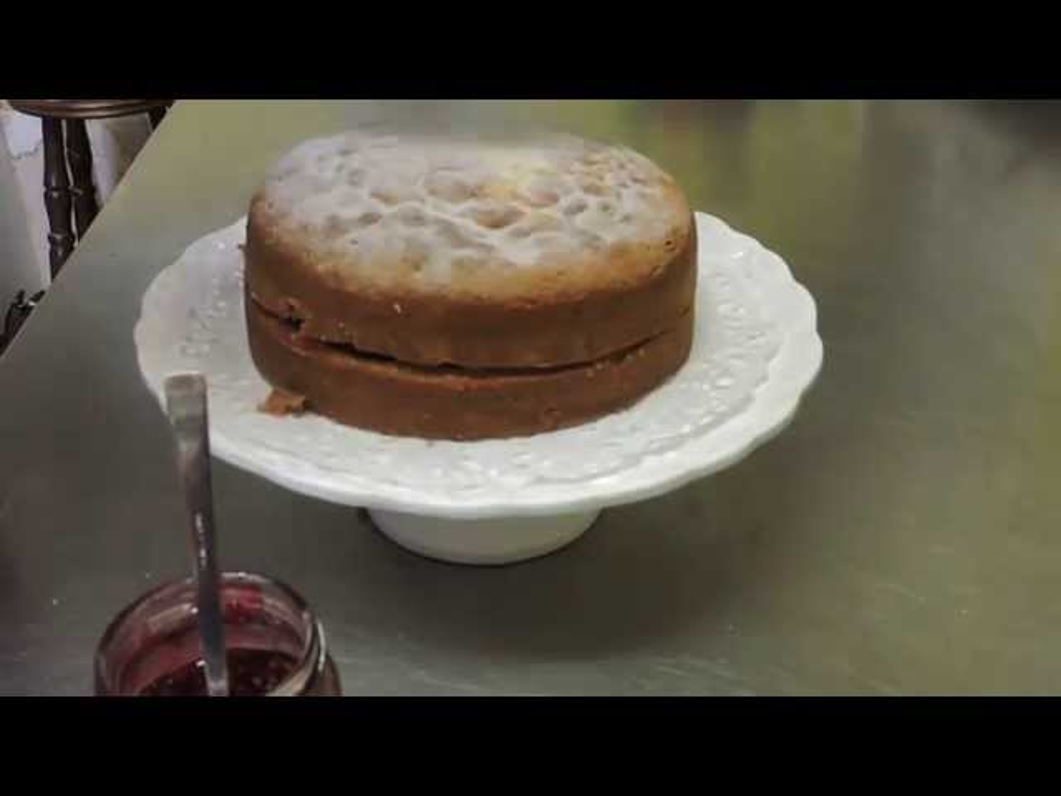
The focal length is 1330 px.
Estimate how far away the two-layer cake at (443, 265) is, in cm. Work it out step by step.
Edges: (244, 285), (695, 285)
Physical size ≈ 24.6 cm
Size in pixels = 695 − 244 = 451 px
Distance from the camera = focal length × physical size ÷ size in pixels = 1330 × 24.6 ÷ 451 = 72.5 cm
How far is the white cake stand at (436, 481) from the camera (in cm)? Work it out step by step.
Edges: (137, 365), (825, 357)
Physical size ≈ 37.6 cm
Size in pixels = √((825 − 137)² + (365 − 357)²) = 688 px
Distance from the camera = focal length × physical size ÷ size in pixels = 1330 × 37.6 ÷ 688 = 72.7 cm
